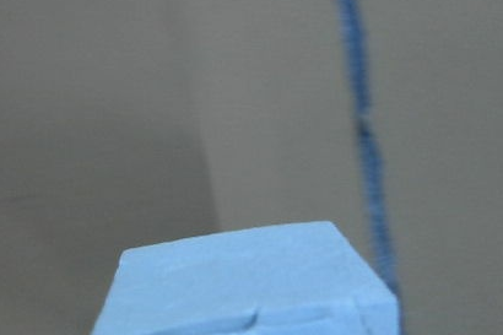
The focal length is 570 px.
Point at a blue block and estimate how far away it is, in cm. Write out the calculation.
Location: (263, 320)
Edges: (98, 317), (398, 317)
Span in the image = 398 - 98 = 300 px
True span ~ 6.2 cm
Distance = focal length * true span / span in the image = 570 * 6.2 / 300 = 11.8 cm
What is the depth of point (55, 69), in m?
0.226
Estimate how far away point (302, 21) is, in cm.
23.4
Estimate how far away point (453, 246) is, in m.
0.235
